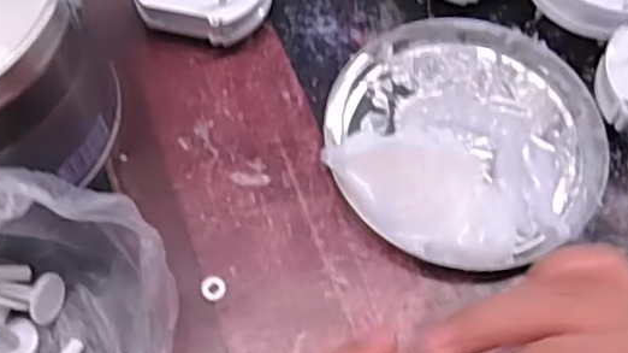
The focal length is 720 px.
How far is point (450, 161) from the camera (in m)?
0.321
